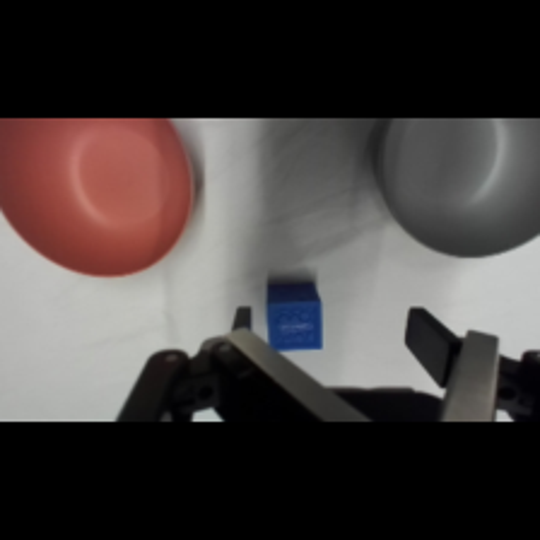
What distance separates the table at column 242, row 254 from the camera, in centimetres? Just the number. 33.1
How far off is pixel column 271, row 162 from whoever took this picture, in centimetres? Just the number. 30.1
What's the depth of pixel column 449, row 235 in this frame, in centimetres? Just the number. 29.3
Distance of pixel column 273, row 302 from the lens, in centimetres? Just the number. 29.8
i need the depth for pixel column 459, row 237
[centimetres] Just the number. 28.8
